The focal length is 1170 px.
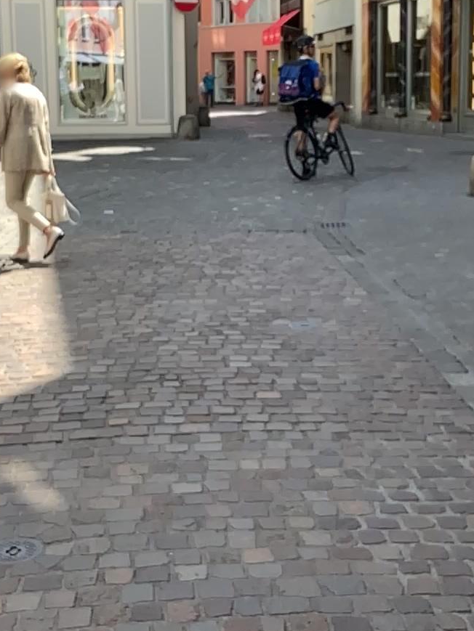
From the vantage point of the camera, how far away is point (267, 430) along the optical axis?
4.78 metres

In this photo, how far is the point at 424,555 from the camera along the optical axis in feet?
11.9

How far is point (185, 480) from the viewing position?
4241mm

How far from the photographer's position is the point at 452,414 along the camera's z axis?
16.4 feet

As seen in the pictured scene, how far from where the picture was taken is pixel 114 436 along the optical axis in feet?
15.5

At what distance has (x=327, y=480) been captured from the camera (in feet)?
13.9

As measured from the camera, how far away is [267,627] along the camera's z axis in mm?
3175
